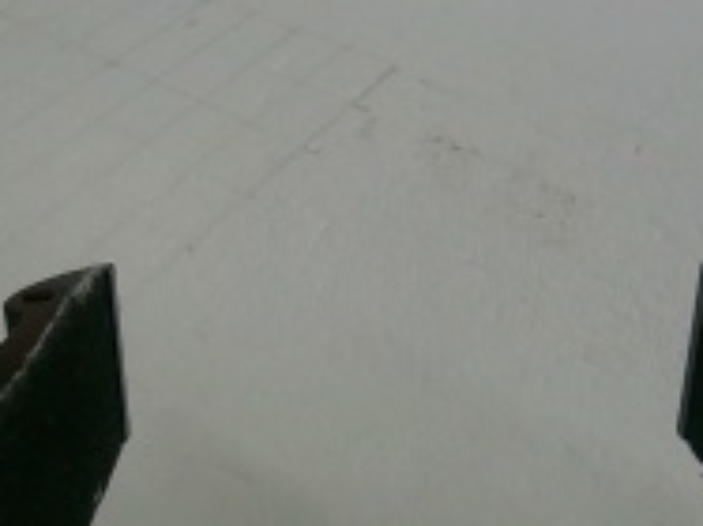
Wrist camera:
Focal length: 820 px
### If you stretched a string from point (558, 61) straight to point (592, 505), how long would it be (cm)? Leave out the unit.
14.8

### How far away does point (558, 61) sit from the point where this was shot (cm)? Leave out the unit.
25.4

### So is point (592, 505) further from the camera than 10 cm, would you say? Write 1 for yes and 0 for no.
1

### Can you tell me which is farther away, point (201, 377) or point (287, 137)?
point (287, 137)

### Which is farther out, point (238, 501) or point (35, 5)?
point (35, 5)

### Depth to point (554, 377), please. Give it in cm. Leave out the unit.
17.4

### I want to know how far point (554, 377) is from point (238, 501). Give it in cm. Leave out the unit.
7.1

